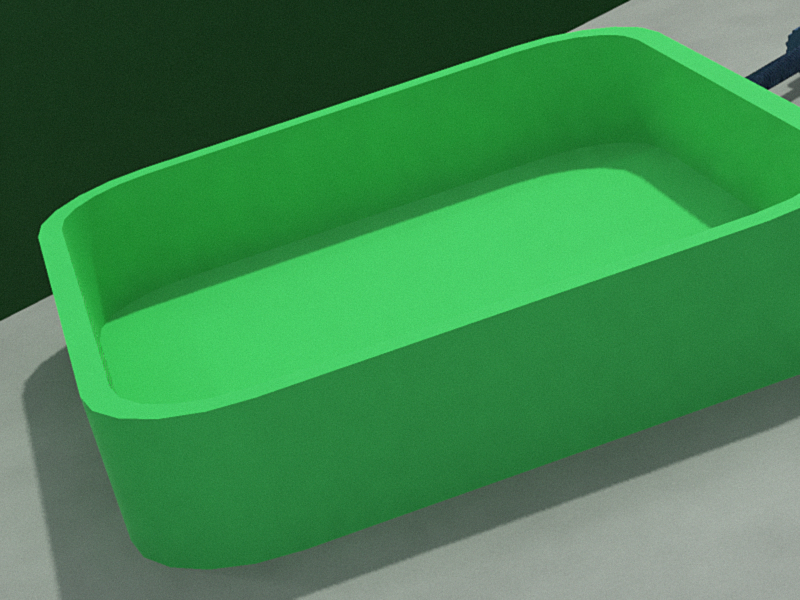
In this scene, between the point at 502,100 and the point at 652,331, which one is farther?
the point at 502,100

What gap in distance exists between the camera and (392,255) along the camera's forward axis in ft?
2.314

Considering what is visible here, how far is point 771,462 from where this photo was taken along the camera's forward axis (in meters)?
0.510

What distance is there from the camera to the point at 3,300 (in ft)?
3.366

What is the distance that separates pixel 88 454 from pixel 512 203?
173 mm

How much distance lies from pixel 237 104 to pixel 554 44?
378 mm

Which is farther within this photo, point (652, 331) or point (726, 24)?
point (726, 24)

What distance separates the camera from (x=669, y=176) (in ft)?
2.309

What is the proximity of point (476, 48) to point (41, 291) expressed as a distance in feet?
0.952

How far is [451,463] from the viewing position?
1.757ft

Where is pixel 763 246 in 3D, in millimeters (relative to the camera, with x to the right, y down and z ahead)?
(88, -13, 537)

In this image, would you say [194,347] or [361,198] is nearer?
[194,347]

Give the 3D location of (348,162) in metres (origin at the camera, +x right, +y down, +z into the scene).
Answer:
(-0.017, -0.046, 0.741)

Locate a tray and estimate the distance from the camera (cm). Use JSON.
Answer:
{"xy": [415, 253], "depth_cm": 70.1}

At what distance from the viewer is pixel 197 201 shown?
0.734 meters

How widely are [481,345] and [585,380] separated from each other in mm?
28

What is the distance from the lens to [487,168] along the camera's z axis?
0.753m

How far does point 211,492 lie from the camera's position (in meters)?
0.528
